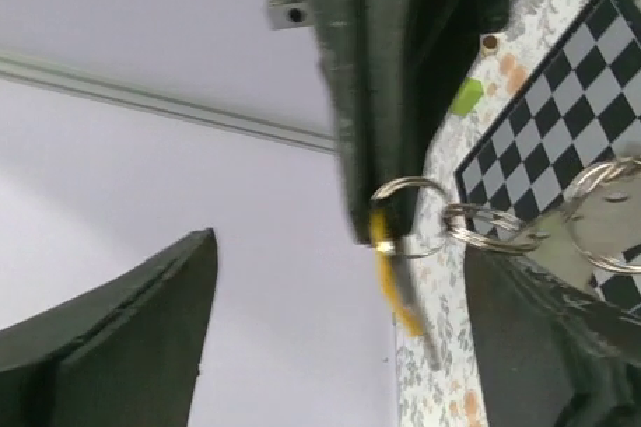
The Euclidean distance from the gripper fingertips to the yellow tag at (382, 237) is 0.018 m.
